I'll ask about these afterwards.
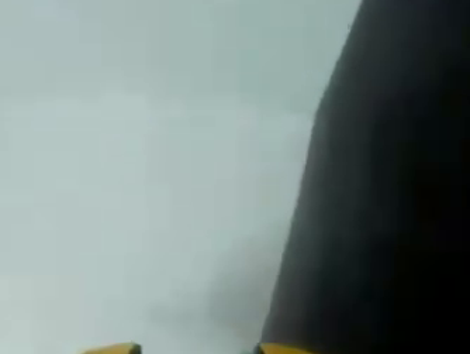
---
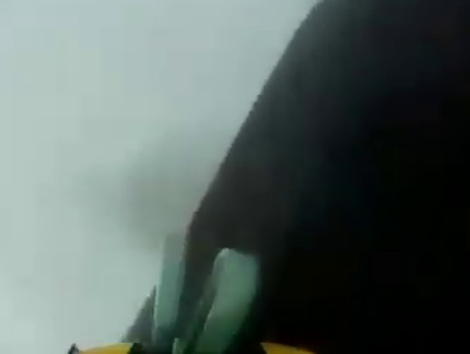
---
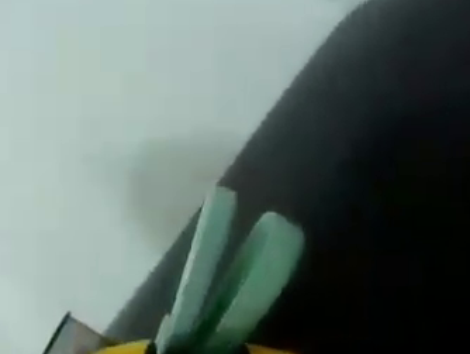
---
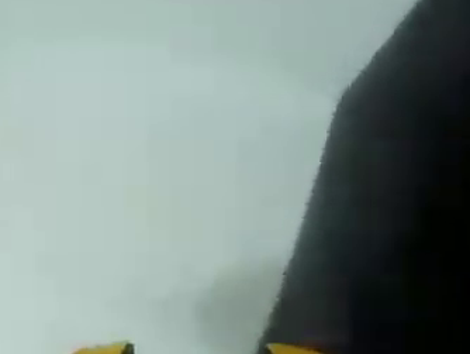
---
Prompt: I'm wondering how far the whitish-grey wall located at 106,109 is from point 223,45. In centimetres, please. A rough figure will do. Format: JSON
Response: {"answer_cm": 31}

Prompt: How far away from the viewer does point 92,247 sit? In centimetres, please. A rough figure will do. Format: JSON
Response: {"answer_cm": 59}

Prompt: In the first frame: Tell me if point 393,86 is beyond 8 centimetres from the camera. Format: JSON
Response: {"answer": true}

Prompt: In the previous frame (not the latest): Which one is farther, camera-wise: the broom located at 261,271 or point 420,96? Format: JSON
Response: {"answer": "point 420,96"}

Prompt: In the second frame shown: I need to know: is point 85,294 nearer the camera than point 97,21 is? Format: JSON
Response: {"answer": false}

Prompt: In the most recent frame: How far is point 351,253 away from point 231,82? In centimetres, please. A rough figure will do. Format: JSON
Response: {"answer_cm": 42}

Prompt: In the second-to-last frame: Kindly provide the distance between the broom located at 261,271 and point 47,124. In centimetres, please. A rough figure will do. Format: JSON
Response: {"answer_cm": 57}

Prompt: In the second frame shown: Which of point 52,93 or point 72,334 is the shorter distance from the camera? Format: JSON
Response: {"answer": "point 52,93"}

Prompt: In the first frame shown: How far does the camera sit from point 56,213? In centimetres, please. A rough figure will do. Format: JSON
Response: {"answer_cm": 64}

